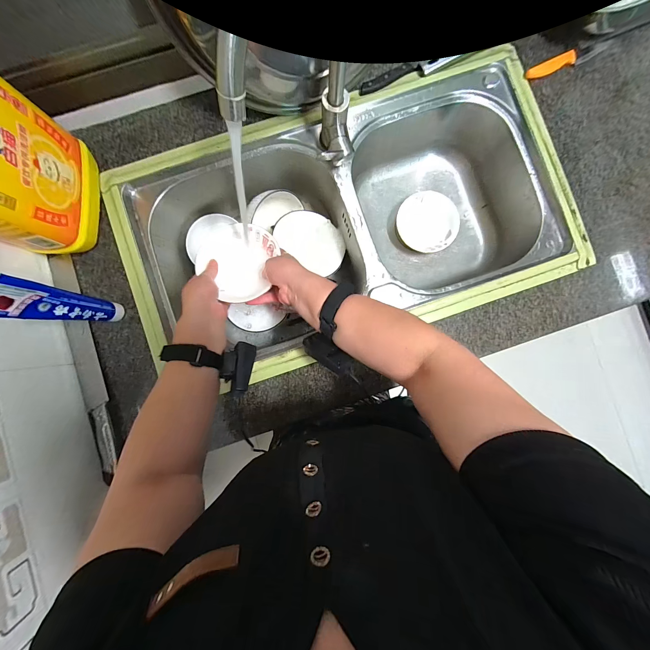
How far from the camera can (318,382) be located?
46.8 cm

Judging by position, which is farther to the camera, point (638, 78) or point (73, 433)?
point (638, 78)

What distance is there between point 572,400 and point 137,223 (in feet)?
6.261

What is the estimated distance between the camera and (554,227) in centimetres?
49.2

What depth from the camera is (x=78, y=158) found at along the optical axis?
437 millimetres

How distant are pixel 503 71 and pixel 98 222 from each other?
76.5cm

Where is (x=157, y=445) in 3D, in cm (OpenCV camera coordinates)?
(-17.6, 12.7, 28.7)

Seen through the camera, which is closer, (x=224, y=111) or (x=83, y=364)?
(x=224, y=111)

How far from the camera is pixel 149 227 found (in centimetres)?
50.2

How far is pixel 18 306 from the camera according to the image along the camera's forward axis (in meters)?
0.326

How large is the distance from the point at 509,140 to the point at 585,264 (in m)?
0.267

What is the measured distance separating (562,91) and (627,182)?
202mm

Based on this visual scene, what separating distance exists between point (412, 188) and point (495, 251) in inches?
9.53

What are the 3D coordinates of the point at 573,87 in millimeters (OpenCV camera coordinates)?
(453, -433, 499)

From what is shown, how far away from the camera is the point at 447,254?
637mm

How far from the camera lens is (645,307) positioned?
1248mm

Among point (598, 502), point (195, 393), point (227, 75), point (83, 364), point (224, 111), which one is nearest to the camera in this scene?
point (598, 502)

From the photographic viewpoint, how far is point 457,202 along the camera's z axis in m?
0.649

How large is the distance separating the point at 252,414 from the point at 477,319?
42.0 cm

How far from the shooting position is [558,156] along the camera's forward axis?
19.30 inches

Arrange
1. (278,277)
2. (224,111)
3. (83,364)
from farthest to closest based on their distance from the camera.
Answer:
(83,364)
(278,277)
(224,111)

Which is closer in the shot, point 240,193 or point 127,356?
point 240,193

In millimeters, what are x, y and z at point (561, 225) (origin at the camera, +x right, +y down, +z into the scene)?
(421, -177, 488)
